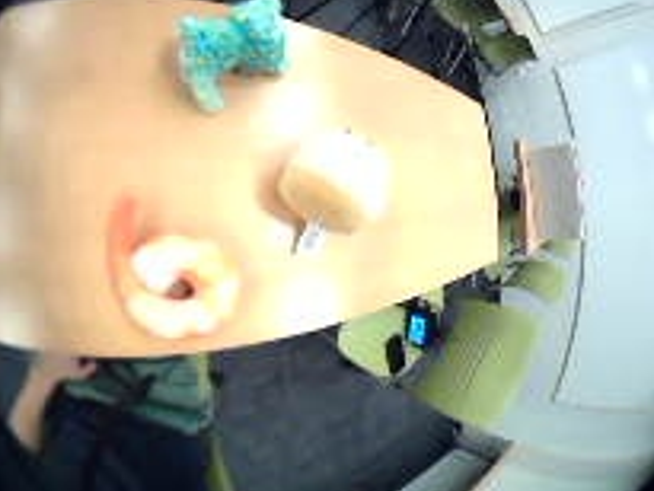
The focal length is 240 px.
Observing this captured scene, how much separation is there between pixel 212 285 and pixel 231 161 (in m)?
0.14

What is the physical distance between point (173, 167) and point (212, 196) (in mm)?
53

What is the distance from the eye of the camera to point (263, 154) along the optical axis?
0.882ft

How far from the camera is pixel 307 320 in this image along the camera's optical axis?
31.4 cm

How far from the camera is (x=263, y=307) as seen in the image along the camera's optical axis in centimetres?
28.1

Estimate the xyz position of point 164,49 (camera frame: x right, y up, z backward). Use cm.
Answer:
(-19.1, 23.1, -18.7)

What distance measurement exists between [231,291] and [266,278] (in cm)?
6.4

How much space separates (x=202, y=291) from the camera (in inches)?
8.05

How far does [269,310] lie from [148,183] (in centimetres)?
20.1

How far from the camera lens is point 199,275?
204mm

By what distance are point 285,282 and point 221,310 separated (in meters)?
0.10

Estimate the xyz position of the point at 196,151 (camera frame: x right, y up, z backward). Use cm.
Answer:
(-14.3, 10.2, -22.8)

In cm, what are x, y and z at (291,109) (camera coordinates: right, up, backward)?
(-4.4, 17.7, -28.3)

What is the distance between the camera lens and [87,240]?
175 millimetres

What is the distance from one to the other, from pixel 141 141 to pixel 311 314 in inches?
11.45

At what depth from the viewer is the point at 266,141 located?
27.0 centimetres

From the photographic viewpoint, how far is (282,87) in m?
0.27

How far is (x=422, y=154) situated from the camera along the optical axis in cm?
42.5
